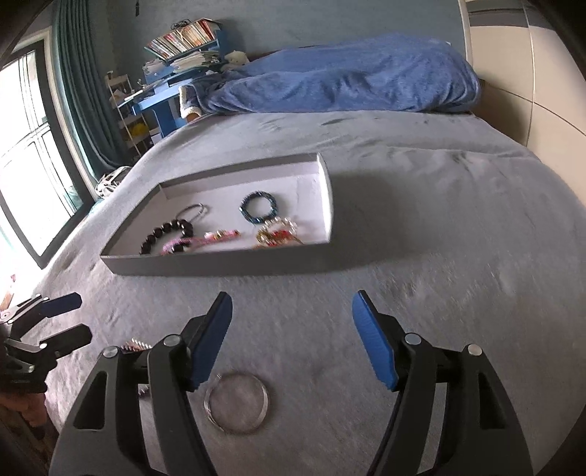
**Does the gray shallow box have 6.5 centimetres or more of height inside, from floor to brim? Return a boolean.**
False

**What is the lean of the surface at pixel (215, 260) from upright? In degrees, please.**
Roughly 2°.

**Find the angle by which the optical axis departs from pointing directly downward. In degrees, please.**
Roughly 49°.

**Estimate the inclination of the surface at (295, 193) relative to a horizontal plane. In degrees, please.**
Roughly 2°.

